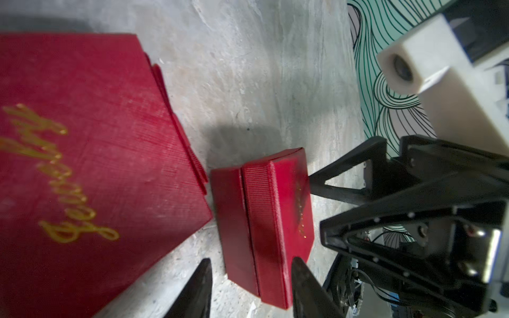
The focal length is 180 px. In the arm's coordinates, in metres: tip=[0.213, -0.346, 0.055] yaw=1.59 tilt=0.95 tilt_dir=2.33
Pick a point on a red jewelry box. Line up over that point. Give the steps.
Red jewelry box: at (260, 192)
Spot straight below the gripper: (205, 243)
Offset right in the picture ≈ 0.010 m
Offset up in the picture ≈ 0.035 m
Picture right, in the arm's axes = (cos(yaw), sin(yaw)) = (cos(1.59), sin(1.59)) = (-0.019, 1.000)
Picture up, in the arm's axes = (-sin(yaw), cos(yaw)) = (-1.000, -0.019)
Move = offset right × picture right + offset up × picture up = 0.010 × (-0.019, 1.000) + 0.035 × (-1.000, -0.019) = (-0.035, 0.009) m
New position = tip + move = (0.213, -0.346) + (-0.035, 0.009) = (0.178, -0.337) m
Length of the move = √((-0.035)² + 0.009²) = 0.036 m
Lined up already (within 0.02 m)? 0.036 ≥ 0.02, so no
